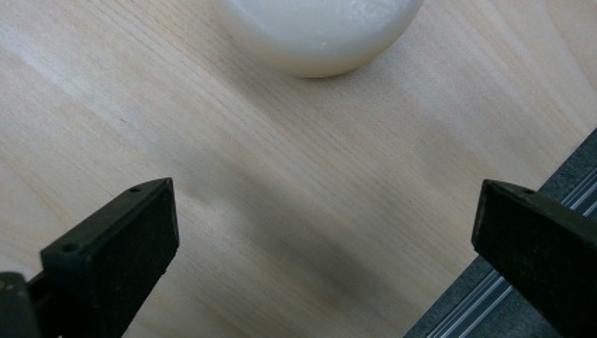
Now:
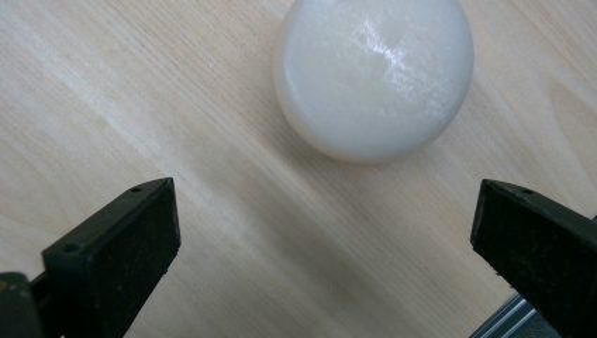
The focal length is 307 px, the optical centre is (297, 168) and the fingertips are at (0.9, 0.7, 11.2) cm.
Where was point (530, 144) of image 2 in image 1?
[520, 49]
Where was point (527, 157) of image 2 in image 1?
[518, 65]
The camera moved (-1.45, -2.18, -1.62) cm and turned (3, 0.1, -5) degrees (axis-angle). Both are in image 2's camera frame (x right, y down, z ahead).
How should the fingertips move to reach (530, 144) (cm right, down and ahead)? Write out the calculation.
In image 1: (520, 49)
Lens distortion: small
Without the rotation = (520, 49) rotated by (-3, -0.1, 5) degrees = (524, 87)
Shift in y = 87 − 144 = -57 px
Pixels from centre = 87 − 168 = -81 px
Depth = (focal length × move down − pixels from centre × move ahead) / shift = (307 × (-2.18) − (-81) × (-1.62)) / (-57) = (-669.26 − 131.22) / (-57) = -800.48 / (-57) = 14.0 cm
Right of the camera = (x − centre x) × depth / focal length = (530 − 297) × 14.0 / 307 = 10.6 cm
Down from the camera = (y − centre y) × depth / focal length = (144 − 168) × 14.0 / 307 = -1.1 cm
Offset = (right, down, depth) − fingertips = (10.6, -1.1, 14.0) − (0.9, 0.7, 11.2) = (9.7, -1.8, 2.8) cm
Between the fingers? no
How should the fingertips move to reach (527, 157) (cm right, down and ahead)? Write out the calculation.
In image 1: (518, 65)
Lens distortion: small
Without the rotation = (518, 65) rotated by (-3, -0.1, 5) degrees = (521, 102)
Shift in y = 102 − 157 = -55 px
Pixels from centre = 102 − 168 = -66 px
Depth = (focal length × move down − pixels from centre × move ahead) / shift = (307 × (-2.18) − (-66) × (-1.62)) / (-55) = (-669.26 − 106.92) / (-55) = -776.18 / (-55) = 14.1 cm
Right of the camera = (x − centre x) × depth / focal length = (527 − 297) × 14.1 / 307 = 10.6 cm
Down from the camera = (y − centre y) × depth / focal length = (157 − 168) × 14.1 / 307 = -0.5 cm
Offset = (right, down, depth) − fingertips = (10.6, -0.5, 14.1) − (0.9, 0.7, 11.2) = (9.7, -1.2, 2.9) cm
Between the fingers? no
